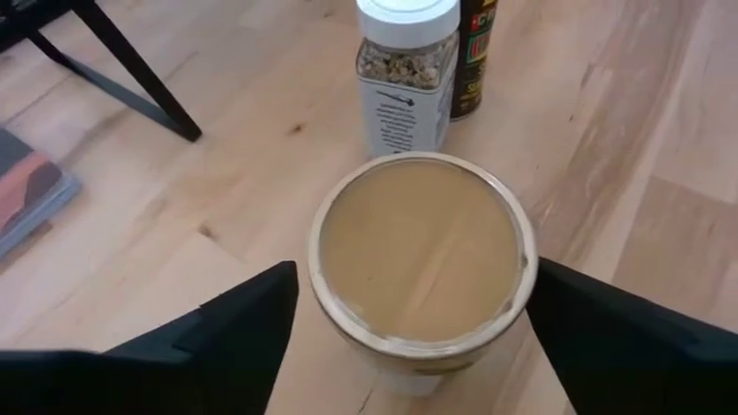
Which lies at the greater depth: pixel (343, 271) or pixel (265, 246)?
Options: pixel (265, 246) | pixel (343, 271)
pixel (265, 246)
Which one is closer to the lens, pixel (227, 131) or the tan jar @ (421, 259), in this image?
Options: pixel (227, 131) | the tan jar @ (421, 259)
the tan jar @ (421, 259)
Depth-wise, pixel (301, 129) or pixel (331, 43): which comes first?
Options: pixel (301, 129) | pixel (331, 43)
pixel (301, 129)
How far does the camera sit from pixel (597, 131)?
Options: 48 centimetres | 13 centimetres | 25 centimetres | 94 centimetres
25 centimetres
